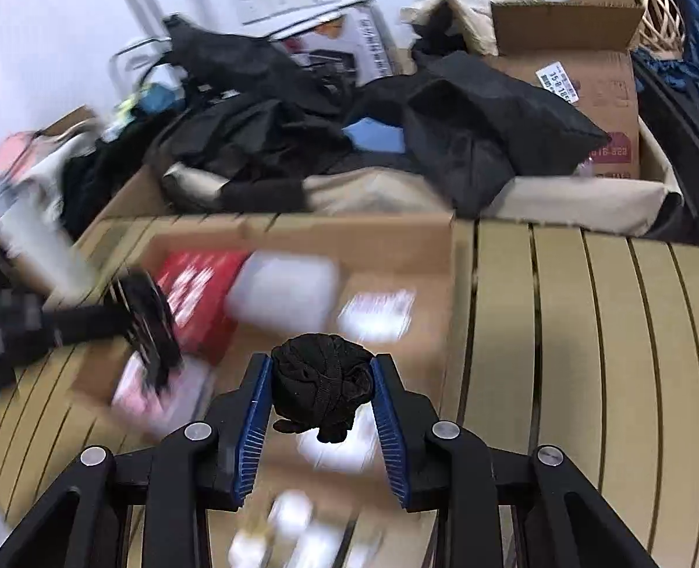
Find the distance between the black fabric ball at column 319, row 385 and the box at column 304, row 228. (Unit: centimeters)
21 centimeters
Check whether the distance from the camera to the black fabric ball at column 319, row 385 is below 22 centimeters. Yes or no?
yes
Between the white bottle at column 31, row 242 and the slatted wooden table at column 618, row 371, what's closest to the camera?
the slatted wooden table
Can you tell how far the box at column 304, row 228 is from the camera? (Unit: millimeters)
302 millimeters
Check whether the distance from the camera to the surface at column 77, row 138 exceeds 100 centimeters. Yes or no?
no
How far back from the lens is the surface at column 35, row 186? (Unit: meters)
0.49 meters
